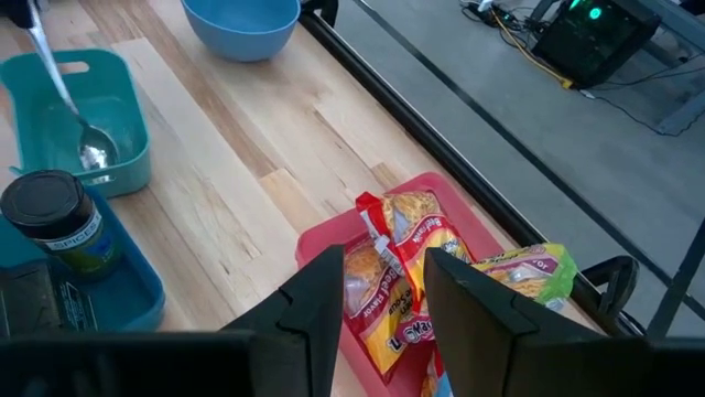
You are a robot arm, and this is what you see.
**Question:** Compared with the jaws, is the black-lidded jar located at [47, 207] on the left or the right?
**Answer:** left

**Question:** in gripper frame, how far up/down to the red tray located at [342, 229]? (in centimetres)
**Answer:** 9.0 down

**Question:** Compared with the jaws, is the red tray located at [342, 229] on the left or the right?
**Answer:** left

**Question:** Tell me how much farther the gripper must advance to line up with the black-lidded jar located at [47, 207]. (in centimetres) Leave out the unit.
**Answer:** 11.9

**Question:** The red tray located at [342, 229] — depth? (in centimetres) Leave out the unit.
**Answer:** 33.8

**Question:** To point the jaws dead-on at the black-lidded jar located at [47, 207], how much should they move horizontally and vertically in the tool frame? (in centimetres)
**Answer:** 21.0 to the left, 3.1 down

